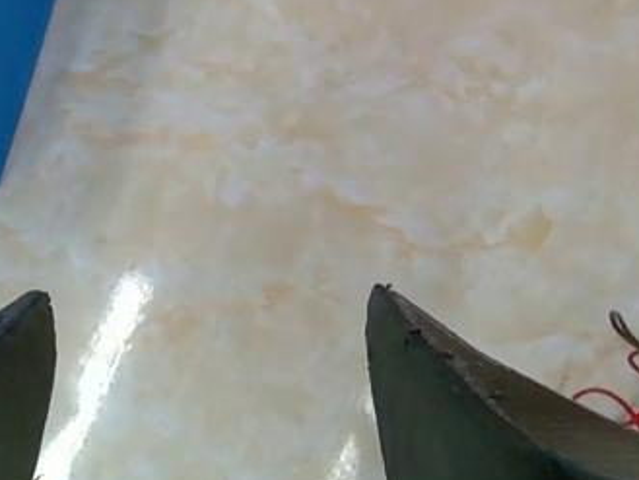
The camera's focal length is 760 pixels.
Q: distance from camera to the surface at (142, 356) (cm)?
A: 35.2 cm
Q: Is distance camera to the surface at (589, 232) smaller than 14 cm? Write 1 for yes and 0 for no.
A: 0
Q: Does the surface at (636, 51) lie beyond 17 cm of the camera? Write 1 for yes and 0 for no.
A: 1
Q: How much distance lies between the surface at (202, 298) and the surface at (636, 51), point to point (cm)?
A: 22.0 cm
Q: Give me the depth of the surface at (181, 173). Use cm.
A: 37.2 cm
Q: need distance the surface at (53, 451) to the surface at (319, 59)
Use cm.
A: 22.6 cm
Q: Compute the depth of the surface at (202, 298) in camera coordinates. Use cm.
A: 35.3 cm
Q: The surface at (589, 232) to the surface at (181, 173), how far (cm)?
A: 18.6 cm
